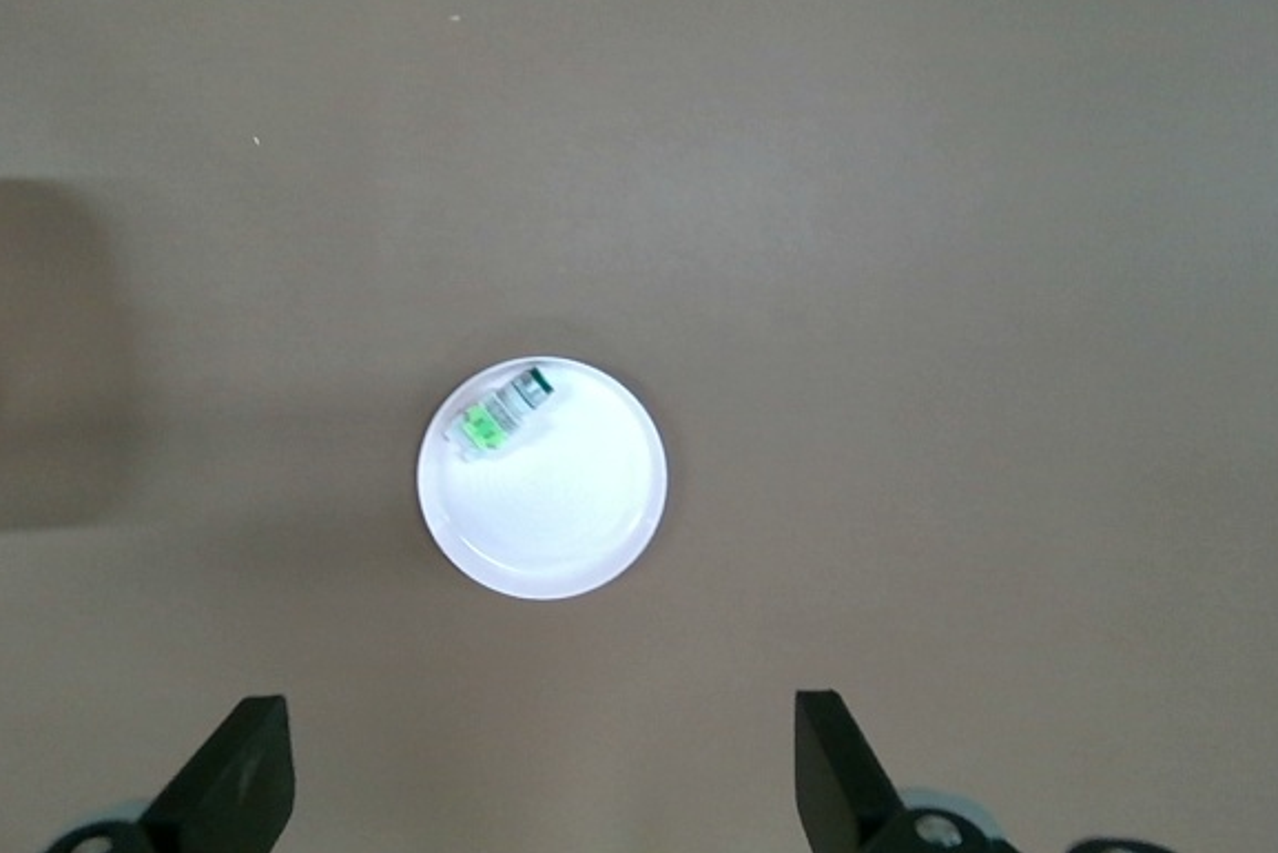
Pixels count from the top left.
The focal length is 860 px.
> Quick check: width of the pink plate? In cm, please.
18.7 centimeters.
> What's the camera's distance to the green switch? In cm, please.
62.0 centimeters.
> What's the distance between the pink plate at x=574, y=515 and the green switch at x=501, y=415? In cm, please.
10.1 centimeters.
